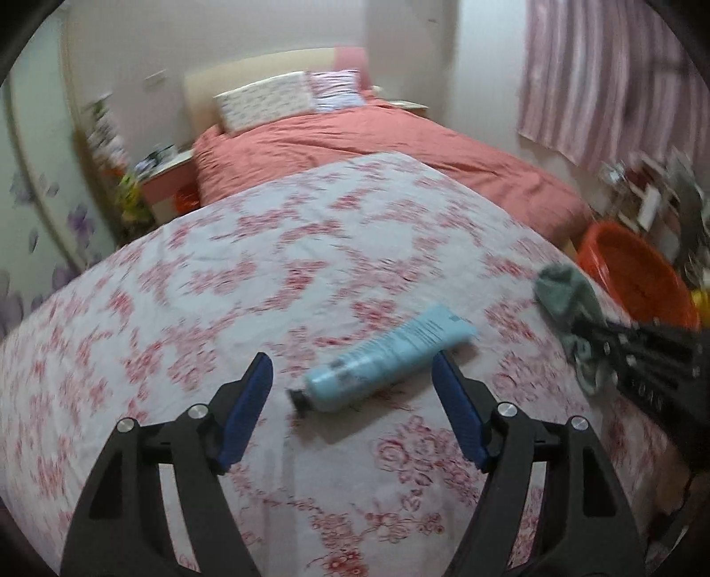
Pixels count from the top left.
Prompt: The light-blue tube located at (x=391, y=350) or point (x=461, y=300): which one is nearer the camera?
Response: The light-blue tube located at (x=391, y=350)

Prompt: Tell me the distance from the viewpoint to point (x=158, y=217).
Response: 145cm

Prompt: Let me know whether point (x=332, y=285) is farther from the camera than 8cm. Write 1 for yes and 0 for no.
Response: 1

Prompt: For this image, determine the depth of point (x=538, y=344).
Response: 15cm

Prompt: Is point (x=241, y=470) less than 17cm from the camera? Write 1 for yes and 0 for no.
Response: 1

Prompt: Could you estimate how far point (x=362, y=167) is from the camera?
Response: 34cm

